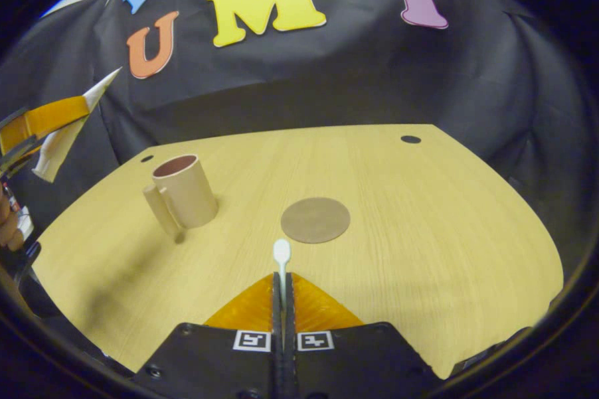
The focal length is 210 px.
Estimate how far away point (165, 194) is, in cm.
25.9
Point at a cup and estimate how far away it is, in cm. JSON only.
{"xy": [185, 192], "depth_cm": 27.0}
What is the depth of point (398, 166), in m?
0.37
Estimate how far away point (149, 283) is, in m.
0.20
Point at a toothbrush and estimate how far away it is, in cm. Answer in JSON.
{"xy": [281, 261], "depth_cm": 14.2}
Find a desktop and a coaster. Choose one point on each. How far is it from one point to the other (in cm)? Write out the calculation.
Desktop: at (424, 234), depth ≈ 21.5 cm
Coaster: at (315, 220), depth ≈ 28.0 cm
Difference in the image plane ≈ 13.2 cm
Depth difference = 28.0 - 21.5 = 6.5 cm
Distance = sqrt(difference in the image plane^2 + depth difference^2) = sqrt(13.2^2 + 6.5^2) = 14.7 cm
